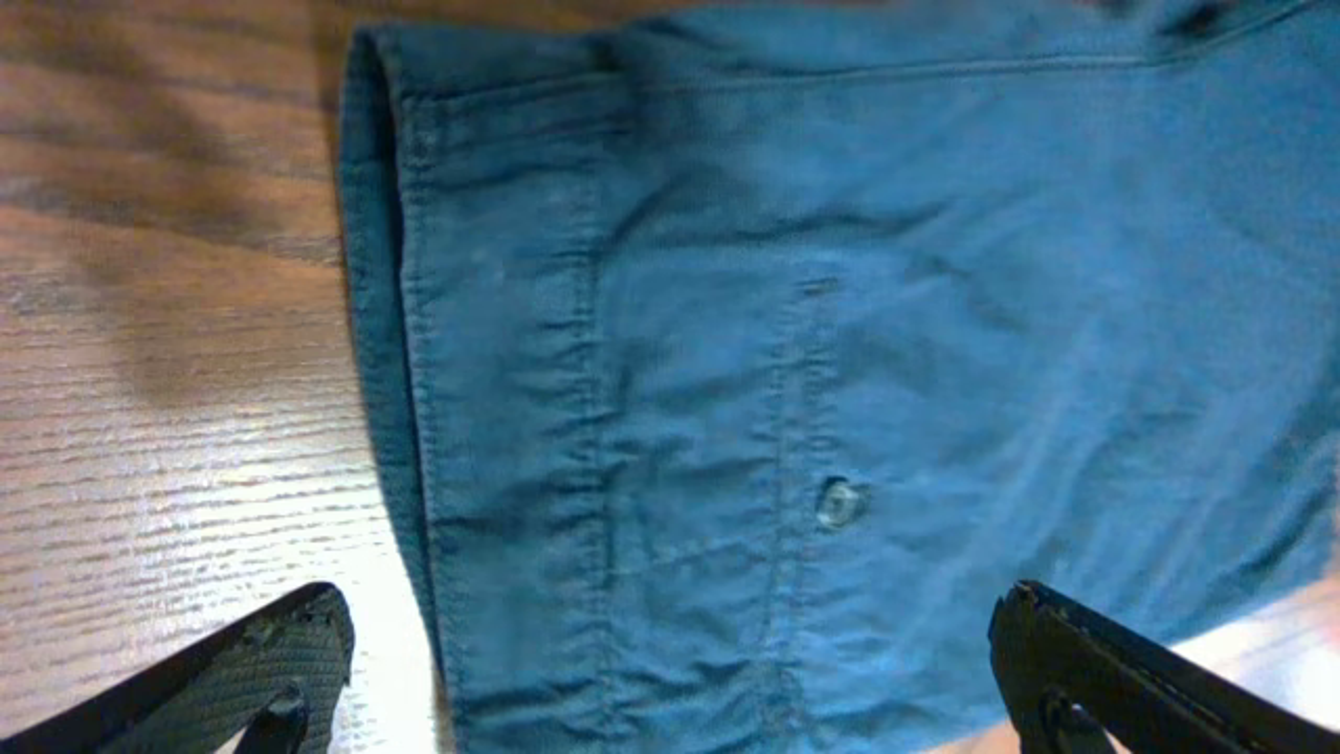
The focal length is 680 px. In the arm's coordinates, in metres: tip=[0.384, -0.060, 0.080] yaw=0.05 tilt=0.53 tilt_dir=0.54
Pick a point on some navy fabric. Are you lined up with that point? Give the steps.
Navy fabric: at (844, 285)
Where the gripper would land: (513, 444)
Error right in the image ≈ 0.099 m
Error up in the image ≈ 0.038 m
Image right, in the arm's axes = (cos(yaw), sin(yaw)) = (cos(0.05), sin(0.05)) = (0.999, 0.050)
Image up, in the arm's axes = (-sin(yaw), cos(yaw)) = (-0.050, 0.999)
Move = error right × image right + error up × image up = 0.099 × (0.999, 0.050) + 0.038 × (-0.050, 0.999) = (0.097, 0.043) m
Target = tip + move = (0.384, -0.060) + (0.097, 0.043) = (0.481, -0.017) m
Length of the move = √(0.097² + 0.043²) = 0.106 m
Lined up (within 0.02 m)? 0.106 ≥ 0.02, so no
